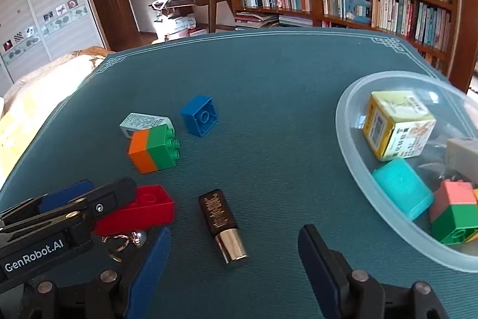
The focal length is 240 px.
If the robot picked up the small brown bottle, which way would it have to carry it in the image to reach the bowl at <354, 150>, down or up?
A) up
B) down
A) up
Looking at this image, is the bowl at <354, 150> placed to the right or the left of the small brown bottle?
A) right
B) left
A) right
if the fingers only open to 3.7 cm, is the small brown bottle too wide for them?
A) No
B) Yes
A) No
